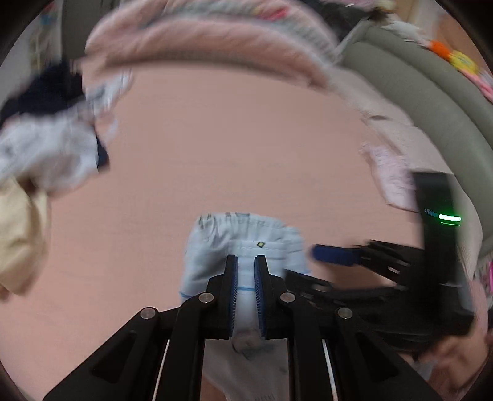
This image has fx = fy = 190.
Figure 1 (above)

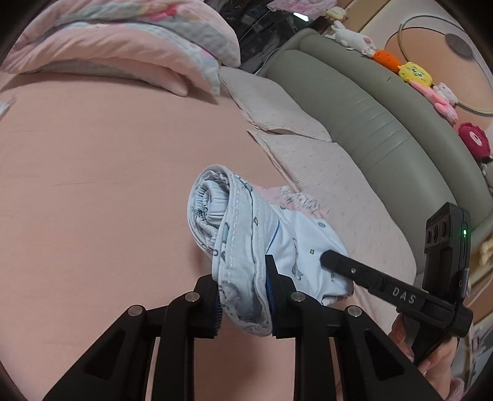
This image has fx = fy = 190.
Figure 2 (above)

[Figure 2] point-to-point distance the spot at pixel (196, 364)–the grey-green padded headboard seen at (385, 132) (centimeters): 89
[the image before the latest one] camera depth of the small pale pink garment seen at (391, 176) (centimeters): 33
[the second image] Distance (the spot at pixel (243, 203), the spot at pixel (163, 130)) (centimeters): 32
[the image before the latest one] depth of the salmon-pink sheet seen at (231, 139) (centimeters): 29
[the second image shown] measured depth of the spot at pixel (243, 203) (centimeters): 11
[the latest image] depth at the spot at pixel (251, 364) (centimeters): 18
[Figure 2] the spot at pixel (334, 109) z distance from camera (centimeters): 72
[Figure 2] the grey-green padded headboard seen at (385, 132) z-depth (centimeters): 56
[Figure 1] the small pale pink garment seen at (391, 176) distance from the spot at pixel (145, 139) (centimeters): 50
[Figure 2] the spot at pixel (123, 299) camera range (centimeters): 16
